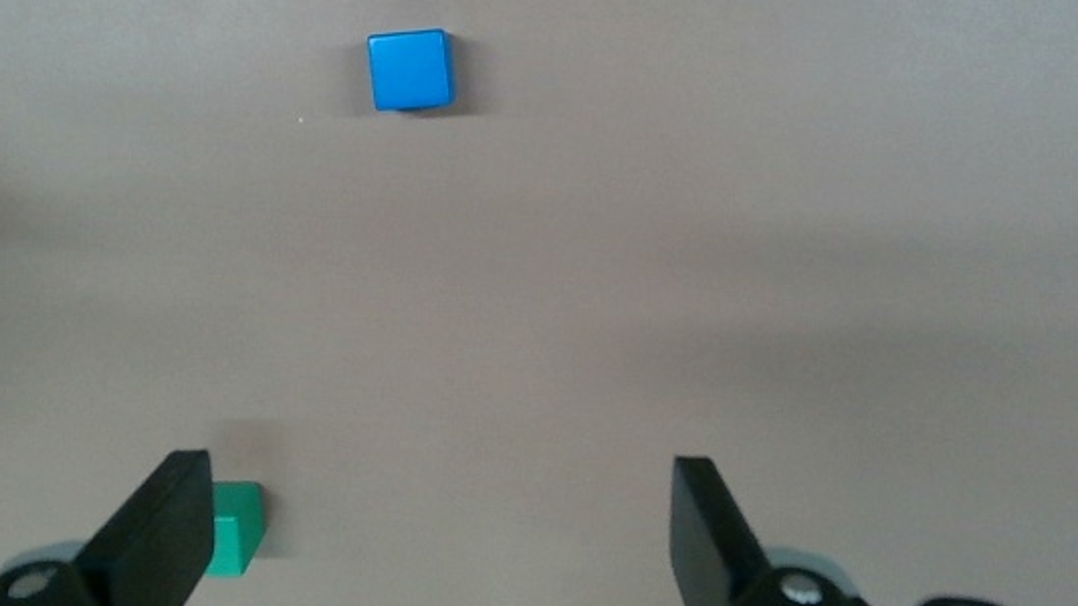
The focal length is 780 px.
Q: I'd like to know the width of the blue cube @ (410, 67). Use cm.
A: 5.5 cm
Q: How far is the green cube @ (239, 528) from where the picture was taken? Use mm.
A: 580 mm
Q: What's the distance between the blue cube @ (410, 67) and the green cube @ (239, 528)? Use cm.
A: 36.6 cm
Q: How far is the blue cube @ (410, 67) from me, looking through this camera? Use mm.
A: 511 mm
